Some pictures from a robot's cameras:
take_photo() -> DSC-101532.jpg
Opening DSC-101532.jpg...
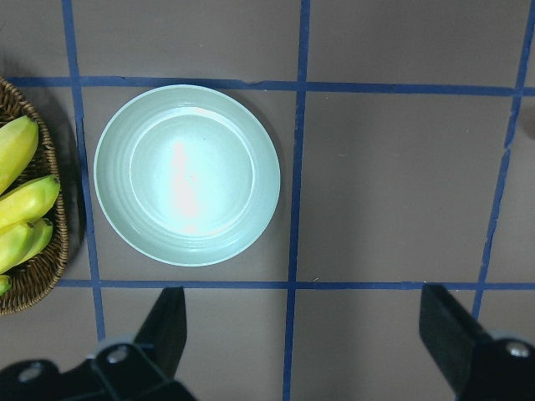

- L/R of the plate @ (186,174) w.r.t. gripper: left
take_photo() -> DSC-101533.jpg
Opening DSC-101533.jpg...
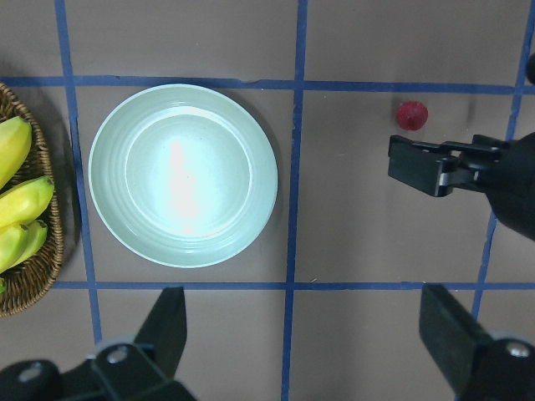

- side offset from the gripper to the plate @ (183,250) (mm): 120 left
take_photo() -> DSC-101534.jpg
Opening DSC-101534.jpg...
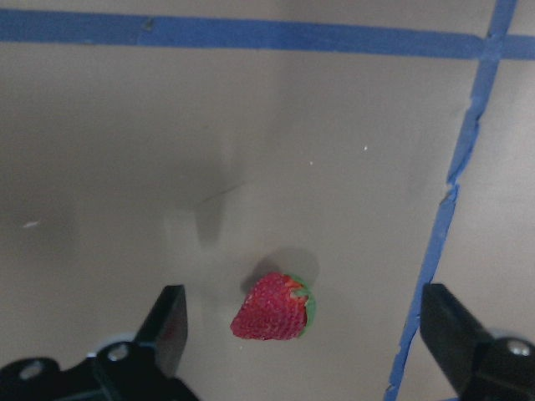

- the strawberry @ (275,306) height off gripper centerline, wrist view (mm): 10 down
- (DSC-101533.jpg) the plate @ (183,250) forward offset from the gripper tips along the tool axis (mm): 269
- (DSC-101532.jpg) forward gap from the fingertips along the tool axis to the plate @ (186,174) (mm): 277
